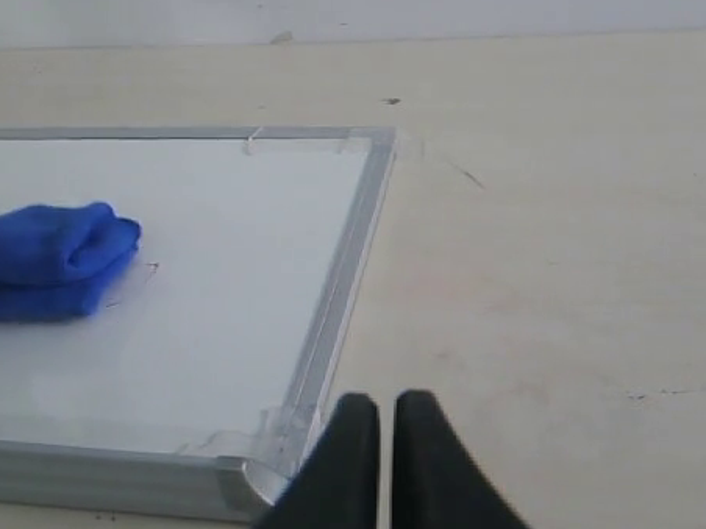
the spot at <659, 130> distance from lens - 48.6 centimetres
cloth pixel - <27, 262>
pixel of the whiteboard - <239, 305>
